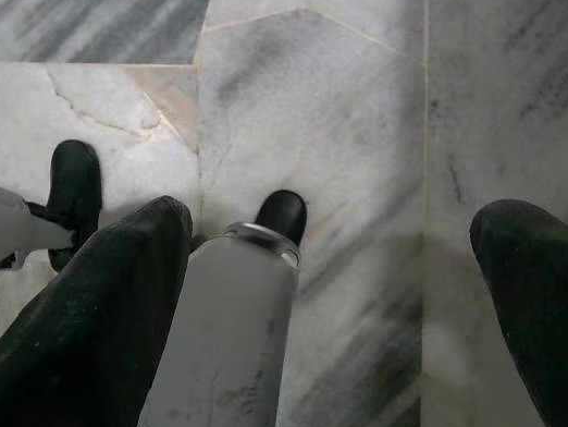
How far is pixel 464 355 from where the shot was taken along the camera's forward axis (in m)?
0.614

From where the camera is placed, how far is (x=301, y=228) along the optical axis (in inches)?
23.89

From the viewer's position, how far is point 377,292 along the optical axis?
2.027 feet

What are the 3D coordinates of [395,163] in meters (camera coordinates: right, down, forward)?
(0.153, -0.067, 0.595)

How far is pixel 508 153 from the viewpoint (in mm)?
574

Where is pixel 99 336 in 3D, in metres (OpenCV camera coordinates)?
(-0.025, 0.016, 0.060)

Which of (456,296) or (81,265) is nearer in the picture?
(81,265)

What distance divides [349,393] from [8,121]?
62.9 cm

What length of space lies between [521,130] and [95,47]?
597 mm

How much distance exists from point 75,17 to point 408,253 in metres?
0.575

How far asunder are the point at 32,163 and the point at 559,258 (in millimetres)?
704

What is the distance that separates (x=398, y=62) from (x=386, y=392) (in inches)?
18.10

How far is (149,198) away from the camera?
63.2cm

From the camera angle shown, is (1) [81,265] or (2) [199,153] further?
(2) [199,153]

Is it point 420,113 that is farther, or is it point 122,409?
point 420,113

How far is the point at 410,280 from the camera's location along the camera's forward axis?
2.004 feet

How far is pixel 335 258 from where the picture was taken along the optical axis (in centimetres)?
61.8

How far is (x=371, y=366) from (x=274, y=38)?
0.478m

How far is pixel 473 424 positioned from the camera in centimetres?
62.2

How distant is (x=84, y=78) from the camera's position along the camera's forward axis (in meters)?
0.622

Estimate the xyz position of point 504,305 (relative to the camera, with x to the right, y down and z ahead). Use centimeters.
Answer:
(4.4, 1.8, 8.8)
